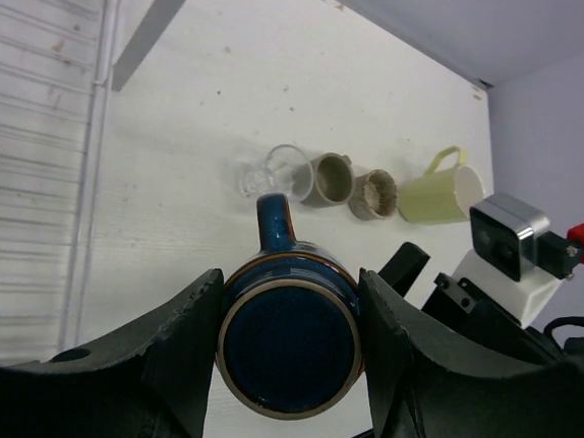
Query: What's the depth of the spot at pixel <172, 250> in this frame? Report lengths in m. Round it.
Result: 0.42 meters
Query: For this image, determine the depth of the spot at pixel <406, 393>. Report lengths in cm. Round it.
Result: 8 centimeters
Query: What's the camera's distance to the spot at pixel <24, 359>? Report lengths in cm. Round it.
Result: 33 centimeters
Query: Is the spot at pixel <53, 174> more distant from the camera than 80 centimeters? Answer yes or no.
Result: no
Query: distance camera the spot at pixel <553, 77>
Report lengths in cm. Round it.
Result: 81 centimeters
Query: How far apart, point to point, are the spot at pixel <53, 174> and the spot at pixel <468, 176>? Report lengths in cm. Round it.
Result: 53 centimeters
